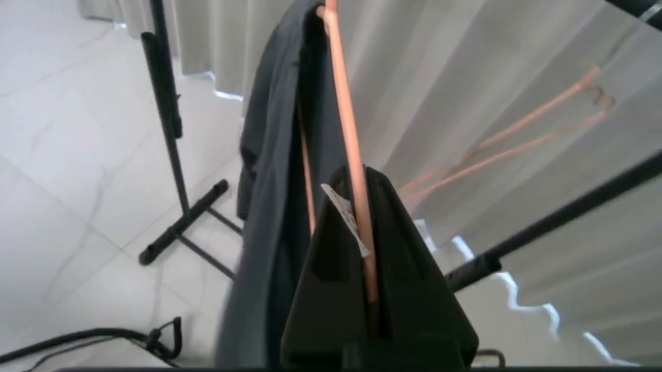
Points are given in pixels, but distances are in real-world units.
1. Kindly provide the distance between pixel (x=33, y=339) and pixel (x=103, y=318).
6.5 in.
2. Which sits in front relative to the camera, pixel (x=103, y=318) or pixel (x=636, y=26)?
Pixel (x=636, y=26).
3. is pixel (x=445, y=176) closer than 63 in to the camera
Yes.
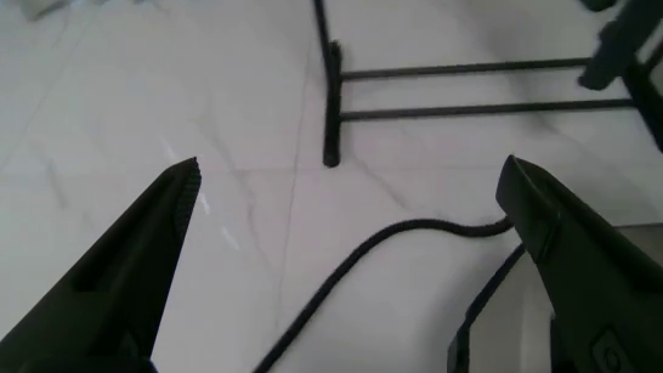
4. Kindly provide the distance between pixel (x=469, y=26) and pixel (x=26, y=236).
49.6 in.
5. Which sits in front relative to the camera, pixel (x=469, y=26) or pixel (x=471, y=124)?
Pixel (x=471, y=124).
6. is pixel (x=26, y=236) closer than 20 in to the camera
No.
